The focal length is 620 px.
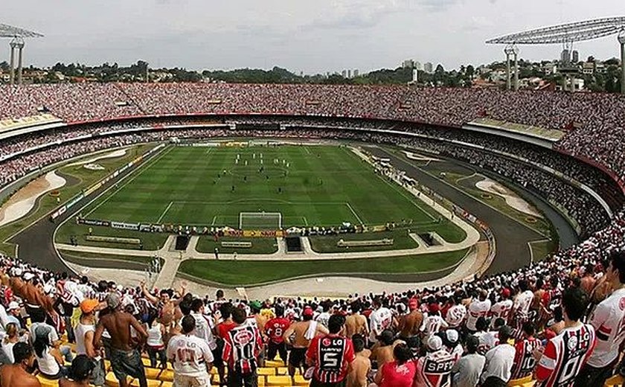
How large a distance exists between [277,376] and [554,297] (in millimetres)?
8574

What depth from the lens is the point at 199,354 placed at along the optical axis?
8367 millimetres

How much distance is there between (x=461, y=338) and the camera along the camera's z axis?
13922 millimetres

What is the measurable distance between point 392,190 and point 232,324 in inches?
1825

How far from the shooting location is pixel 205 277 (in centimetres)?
3394

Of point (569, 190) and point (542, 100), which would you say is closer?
point (569, 190)

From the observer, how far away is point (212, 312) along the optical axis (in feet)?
49.7

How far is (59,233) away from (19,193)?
49.3 ft

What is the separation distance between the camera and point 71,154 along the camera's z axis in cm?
7388

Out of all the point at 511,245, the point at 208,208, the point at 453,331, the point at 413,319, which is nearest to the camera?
the point at 453,331

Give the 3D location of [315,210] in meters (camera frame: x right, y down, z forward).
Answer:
(0.20, 1.30, 47.69)

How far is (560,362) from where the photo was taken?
22.0 ft

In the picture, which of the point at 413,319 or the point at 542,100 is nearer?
the point at 413,319

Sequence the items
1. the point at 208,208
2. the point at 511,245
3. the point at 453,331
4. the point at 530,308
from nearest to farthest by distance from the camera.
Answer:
the point at 453,331 < the point at 530,308 < the point at 511,245 < the point at 208,208

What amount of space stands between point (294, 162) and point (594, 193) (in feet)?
110

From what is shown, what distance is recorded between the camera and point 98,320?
9930 mm

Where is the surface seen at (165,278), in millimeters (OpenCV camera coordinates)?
(-8110, 4702, 33969)

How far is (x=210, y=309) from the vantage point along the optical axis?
53.1 ft

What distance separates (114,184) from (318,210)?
827 inches

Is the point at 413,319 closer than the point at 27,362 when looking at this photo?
No

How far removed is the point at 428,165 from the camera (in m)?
68.5

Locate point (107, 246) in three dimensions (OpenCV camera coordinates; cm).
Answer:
(-1300, 337, 3903)

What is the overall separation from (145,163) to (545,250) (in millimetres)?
45230
